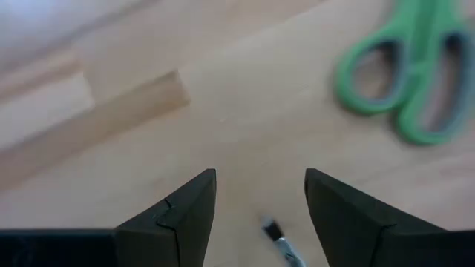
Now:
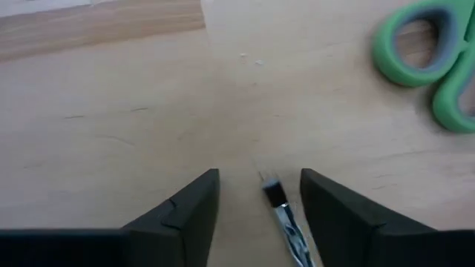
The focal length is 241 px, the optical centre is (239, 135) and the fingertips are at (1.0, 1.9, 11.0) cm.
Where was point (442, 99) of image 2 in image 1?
[402, 123]
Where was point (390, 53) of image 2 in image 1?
[349, 94]
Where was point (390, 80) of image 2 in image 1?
[357, 111]
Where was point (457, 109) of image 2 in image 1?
[417, 129]
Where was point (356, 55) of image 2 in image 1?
[323, 94]
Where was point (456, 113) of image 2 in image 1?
[415, 132]
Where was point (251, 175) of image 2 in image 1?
[253, 219]
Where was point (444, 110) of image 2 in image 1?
[406, 131]
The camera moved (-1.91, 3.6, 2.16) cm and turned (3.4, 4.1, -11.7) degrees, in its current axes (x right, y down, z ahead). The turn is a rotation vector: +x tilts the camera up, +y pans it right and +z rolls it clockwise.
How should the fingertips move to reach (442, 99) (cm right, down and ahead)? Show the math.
Same point in image 1: (402, 123)
Lens distortion: small
Corrected for the turn = (402, 123) rotated by (-3.4, -4.1, 11.7) degrees = (376, 168)
Disparity in y = 168 - 99 = 69 px
Pixels from centre = 168 - 135 = 33 px
Depth = (focal length × move down - pixels from centre × move ahead) / disparity = (241 × 3.6 - 33 × 2.16) / 69 = (867.6 - 71.28) / 69 = 796.32 / 69 = 11.5 cm
Right of the camera = (x - centre x) × depth / focal length = (442 - 239) × 11.5 / 241 = 9.7 cm
Down from the camera = (y - centre y) × depth / focal length = (99 - 135) × 11.5 / 241 = -1.7 cm
Offset = (right, down, depth) - fingertips = (9.7, -1.7, 11.5) - (1.0, 1.9, 11.0) = (8.7, -3.6, 0.5) cm
Between the fingers? no
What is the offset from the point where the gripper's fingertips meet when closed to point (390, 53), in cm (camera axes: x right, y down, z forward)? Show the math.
Same point in image 1: (349, 94)
Lens distortion: small
Corrected for the turn = (349, 94) rotated by (-3.4, -4.1, 11.7) degrees = (333, 130)
Disparity in y = 130 - 53 = 77 px
Pixels from centre = 130 - 135 = -5 px
Depth = (focal length × move down - pixels from centre × move ahead) / disparity = (241 × 3.6 - (-5) × 2.16) / 77 = (867.6 - (-10.8)) / 77 = 878.4 / 77 = 11.4 cm
Right of the camera = (x - centre x) × depth / focal length = (390 - 239) × 11.4 / 241 = 7.1 cm
Down from the camera = (y - centre y) × depth / focal length = (53 - 135) × 11.4 / 241 = -3.9 cm
Offset = (right, down, depth) - fingertips = (7.1, -3.9, 11.4) - (1.0, 1.9, 11.0) = (6.1, -5.8, 0.4) cm
Between the fingers? no
